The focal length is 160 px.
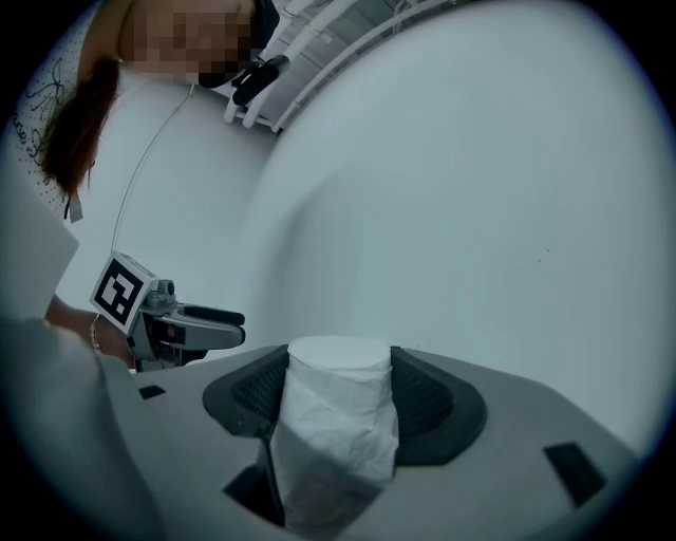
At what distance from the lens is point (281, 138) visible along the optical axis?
2.920 ft

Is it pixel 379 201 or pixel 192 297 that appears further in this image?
pixel 192 297

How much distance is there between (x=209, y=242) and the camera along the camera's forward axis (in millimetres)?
755

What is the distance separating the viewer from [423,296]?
115mm

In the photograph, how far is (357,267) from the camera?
17.1 centimetres

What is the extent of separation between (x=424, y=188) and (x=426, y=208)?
23mm

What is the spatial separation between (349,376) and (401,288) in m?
0.09

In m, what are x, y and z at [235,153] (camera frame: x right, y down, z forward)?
(-0.712, -0.806, 0.838)

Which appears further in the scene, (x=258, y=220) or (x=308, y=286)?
(x=258, y=220)

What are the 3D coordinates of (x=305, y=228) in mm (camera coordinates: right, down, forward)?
(-58, -75, 277)

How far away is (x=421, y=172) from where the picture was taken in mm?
134

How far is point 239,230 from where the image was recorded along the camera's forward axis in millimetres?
871

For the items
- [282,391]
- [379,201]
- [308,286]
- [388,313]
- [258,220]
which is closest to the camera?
[282,391]

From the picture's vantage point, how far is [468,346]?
3.27 inches

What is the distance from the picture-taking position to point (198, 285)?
2.299 ft

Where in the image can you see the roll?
(335,422)

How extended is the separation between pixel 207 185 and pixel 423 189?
115.0cm

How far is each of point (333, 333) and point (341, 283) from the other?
58 millimetres
